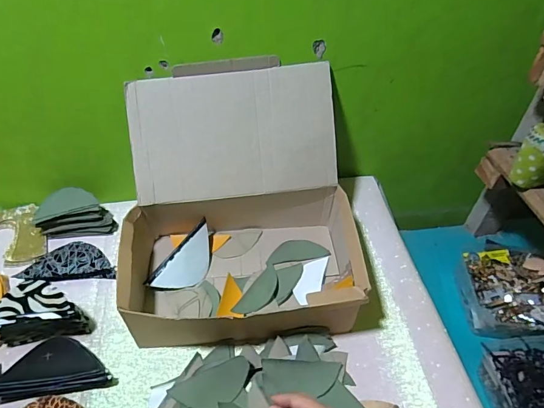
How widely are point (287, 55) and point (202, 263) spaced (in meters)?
0.348

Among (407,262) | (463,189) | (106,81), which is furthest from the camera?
(463,189)

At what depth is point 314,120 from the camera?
60.6 cm

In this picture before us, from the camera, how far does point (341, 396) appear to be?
504 millimetres

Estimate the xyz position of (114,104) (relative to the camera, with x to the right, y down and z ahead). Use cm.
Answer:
(-24.8, -15.7, 59.0)

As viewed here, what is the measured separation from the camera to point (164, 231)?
2.225 ft

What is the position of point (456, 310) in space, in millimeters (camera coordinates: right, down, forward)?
(324, 190, 725)

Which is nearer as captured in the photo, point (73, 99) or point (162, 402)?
point (162, 402)

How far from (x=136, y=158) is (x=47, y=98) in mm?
175

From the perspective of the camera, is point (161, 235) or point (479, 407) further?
point (161, 235)

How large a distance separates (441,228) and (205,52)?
62.3 cm

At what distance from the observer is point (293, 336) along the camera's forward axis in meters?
0.535

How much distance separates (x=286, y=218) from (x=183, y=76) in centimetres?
29.2

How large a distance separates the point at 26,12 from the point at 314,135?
438mm

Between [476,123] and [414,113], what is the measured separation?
0.125 m

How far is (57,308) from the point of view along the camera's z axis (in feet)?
1.660

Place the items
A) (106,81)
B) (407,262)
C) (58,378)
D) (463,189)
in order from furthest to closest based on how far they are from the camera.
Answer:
1. (463,189)
2. (407,262)
3. (106,81)
4. (58,378)

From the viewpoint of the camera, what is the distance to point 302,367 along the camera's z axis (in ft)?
1.678

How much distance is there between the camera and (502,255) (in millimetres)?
749

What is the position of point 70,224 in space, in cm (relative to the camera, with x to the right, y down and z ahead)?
(-36.0, 3.6, 66.5)

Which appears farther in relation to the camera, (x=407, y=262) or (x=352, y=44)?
(x=407, y=262)

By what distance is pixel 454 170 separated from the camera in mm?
836

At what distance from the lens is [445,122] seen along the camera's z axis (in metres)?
0.747
